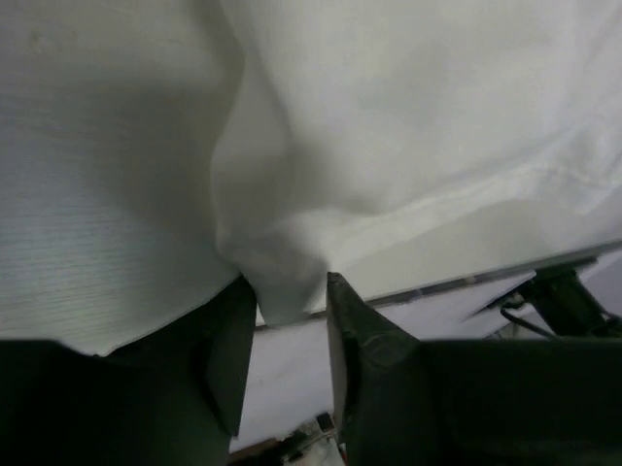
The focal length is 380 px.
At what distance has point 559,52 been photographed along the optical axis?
0.137m

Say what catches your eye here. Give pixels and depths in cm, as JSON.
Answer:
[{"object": "white fabric", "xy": [408, 117], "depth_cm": 12.9}]

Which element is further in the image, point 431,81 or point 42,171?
point 431,81

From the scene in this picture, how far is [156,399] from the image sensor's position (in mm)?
70

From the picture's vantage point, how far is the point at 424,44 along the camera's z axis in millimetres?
105

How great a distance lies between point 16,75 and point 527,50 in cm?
14.8

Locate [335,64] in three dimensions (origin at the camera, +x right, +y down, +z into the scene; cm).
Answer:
(0.8, -4.3, 9.5)

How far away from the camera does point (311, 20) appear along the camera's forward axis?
80 millimetres

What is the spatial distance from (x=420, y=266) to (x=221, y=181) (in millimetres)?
165

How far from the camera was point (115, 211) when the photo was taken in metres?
0.091

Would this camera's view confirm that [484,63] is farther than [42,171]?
Yes

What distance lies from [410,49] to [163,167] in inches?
2.88

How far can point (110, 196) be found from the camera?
0.286ft

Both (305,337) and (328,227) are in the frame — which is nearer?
(328,227)

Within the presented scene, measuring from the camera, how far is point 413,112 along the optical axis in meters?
0.128

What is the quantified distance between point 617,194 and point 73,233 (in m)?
0.366

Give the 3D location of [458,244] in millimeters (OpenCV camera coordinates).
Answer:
(94, 5, 233)

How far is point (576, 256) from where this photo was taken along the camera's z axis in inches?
18.30
